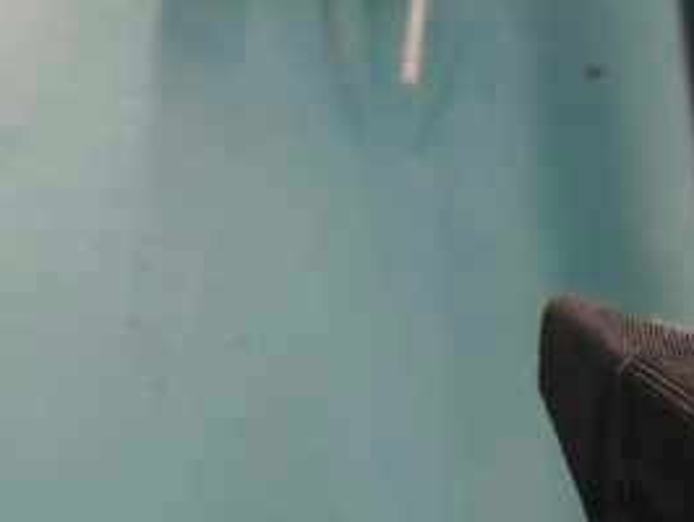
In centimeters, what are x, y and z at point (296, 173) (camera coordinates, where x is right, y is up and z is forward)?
(-1.0, 1.7, 32.1)

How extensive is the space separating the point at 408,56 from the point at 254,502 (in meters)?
0.109

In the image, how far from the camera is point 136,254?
0.305 m

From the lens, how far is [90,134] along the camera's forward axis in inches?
12.64

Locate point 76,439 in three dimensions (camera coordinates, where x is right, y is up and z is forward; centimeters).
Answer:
(-4.6, -3.1, 28.1)

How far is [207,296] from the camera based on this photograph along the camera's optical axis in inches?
11.86

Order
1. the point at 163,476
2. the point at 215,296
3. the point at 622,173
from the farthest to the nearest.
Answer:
the point at 622,173 → the point at 215,296 → the point at 163,476

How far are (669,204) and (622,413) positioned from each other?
0.186 meters

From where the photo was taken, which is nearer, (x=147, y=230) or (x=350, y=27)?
(x=147, y=230)

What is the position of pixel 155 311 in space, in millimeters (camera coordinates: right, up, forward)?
(-35, -9, 298)

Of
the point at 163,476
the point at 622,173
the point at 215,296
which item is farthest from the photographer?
the point at 622,173

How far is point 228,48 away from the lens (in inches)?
13.32

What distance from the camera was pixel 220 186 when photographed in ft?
1.039

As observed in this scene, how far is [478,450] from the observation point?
288 millimetres

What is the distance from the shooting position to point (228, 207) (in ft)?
1.030

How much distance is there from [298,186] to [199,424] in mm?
56

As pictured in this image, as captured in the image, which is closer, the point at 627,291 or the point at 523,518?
the point at 523,518

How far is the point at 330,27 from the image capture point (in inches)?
13.58

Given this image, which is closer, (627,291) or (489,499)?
(489,499)

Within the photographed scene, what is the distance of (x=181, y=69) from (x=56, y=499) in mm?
100

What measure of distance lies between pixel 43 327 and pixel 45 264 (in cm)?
1.4

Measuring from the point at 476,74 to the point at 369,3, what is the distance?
28mm

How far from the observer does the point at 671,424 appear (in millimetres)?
132
